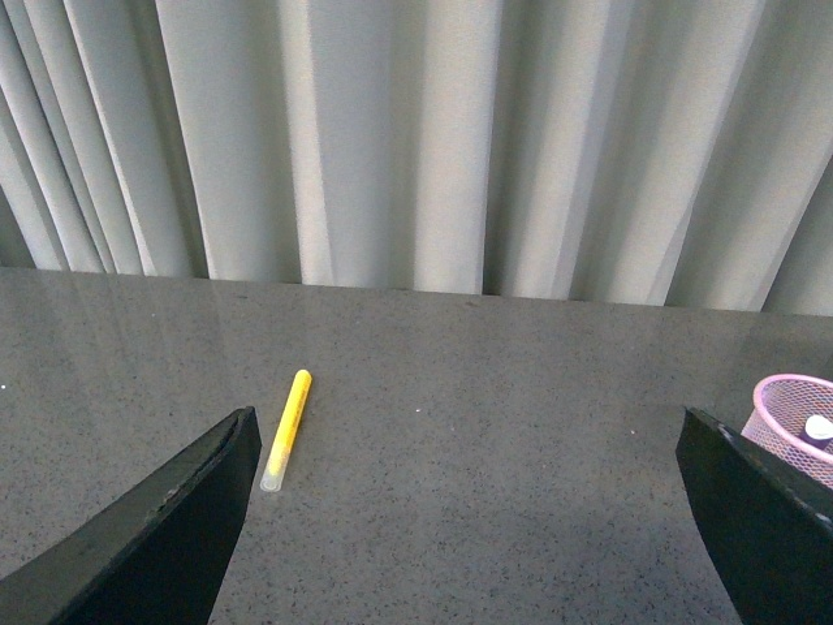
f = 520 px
What's the approach-axis offset to the yellow marker from the fingertips?
Answer:
0.224 m
Based on this wrist cam shot, is the yellow marker left of where the TCP is now? (yes/no)
Answer:
Yes
Wrist camera view: which way, up or down, to aim the gripper at the yellow marker?
Answer:
Down
